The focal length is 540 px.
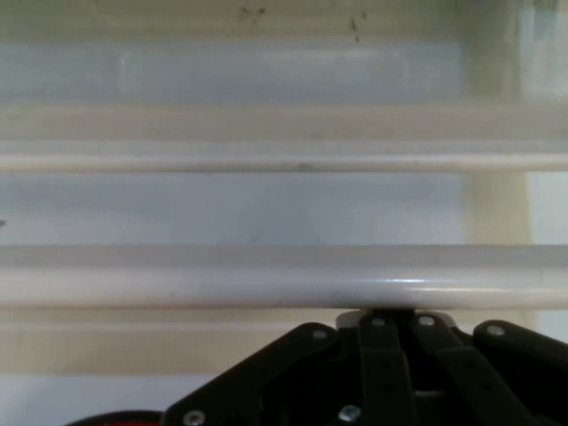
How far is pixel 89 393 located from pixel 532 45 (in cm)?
33.8

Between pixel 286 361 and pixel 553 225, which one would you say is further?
pixel 553 225

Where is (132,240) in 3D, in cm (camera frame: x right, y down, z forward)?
(-9.0, 1.6, 31.9)

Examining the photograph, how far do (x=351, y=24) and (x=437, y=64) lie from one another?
64 millimetres

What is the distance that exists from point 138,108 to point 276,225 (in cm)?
11.9

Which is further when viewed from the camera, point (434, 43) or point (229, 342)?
point (434, 43)

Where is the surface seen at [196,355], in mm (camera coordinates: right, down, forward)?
(-49, 79, 298)

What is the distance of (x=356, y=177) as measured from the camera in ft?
1.089

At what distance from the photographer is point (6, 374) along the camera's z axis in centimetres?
29.6

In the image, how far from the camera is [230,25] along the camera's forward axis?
1.206 feet

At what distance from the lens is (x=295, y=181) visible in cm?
33.1

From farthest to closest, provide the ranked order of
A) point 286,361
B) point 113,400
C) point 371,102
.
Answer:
1. point 371,102
2. point 113,400
3. point 286,361

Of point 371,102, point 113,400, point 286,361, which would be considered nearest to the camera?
point 286,361

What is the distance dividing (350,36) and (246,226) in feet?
0.492

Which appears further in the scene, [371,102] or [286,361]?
[371,102]

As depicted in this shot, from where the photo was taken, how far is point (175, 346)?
299 mm

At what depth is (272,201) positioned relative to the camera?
0.327 metres

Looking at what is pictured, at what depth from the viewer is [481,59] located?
0.353 meters

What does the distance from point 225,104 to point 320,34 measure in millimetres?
82

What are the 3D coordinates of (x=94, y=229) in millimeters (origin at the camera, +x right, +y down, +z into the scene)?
(-113, 10, 322)

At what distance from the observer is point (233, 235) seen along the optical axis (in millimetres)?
319

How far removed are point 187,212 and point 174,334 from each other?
2.84 inches

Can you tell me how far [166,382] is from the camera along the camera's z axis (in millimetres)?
293
